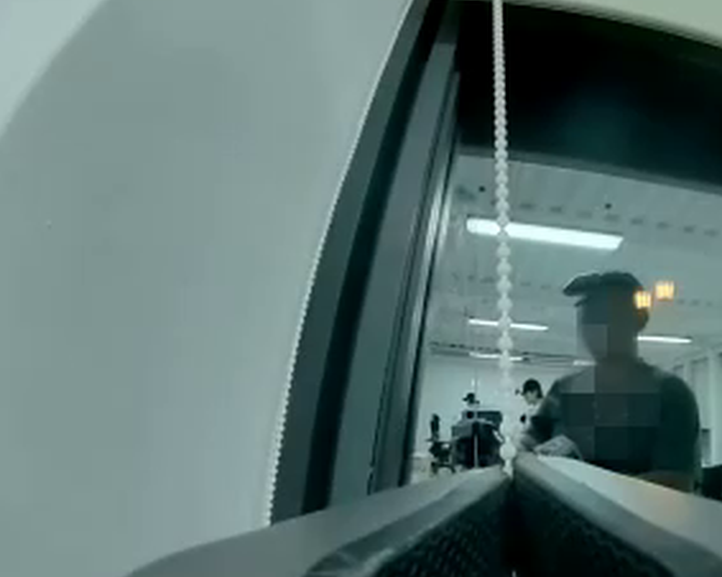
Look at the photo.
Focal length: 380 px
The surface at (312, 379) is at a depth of 30.8 centimeters.
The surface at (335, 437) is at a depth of 31.0 centimeters.
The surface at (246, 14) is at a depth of 19.9 centimeters.
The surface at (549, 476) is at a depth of 8.5 centimeters.
